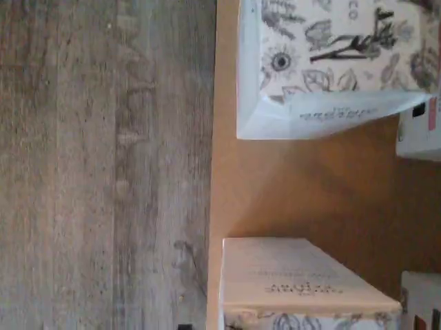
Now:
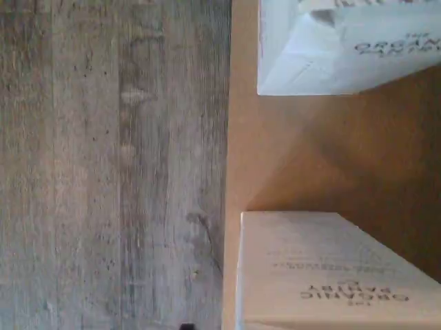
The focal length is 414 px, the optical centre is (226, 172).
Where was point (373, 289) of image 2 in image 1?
[318, 286]
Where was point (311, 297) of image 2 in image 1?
[272, 291]
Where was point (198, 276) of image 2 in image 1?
[184, 299]
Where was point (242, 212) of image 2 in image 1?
[224, 239]
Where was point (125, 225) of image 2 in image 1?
[117, 252]
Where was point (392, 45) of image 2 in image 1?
[325, 114]
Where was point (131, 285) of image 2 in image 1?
[122, 308]
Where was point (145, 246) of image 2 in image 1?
[135, 272]
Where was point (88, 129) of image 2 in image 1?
[87, 166]
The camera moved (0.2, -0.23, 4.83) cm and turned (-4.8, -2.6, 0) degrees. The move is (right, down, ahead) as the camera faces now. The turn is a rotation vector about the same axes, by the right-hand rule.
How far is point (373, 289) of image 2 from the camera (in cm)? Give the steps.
In image 1: (318, 286)
Lens distortion: small
Without the rotation = (318, 286) rotated by (4.8, 2.6, 0) degrees = (336, 250)
Parallax in y = 250 − 289 = -39 px
Pixels from centre = 250 − 172 = 78 px
Depth = (focal length × move down − pixels from centre × move ahead) / parallax = (414 × (-0.23) − 78 × 4.83) / (-39) = (-95.22 − 376.74) / (-39) = -471.96 / (-39) = 12.1 cm
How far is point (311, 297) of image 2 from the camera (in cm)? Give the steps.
In image 1: (272, 291)
Lens distortion: small
Without the rotation = (272, 291) rotated by (4.8, 2.6, 0) degrees = (290, 255)
Parallax in y = 255 − 297 = -42 px
Pixels from centre = 255 − 172 = 83 px
Depth = (focal length × move down − pixels from centre × move ahead) / parallax = (414 × (-0.23) − 83 × 4.83) / (-42) = (-95.22 − 400.89) / (-42) = -496.11 / (-42) = 11.8 cm
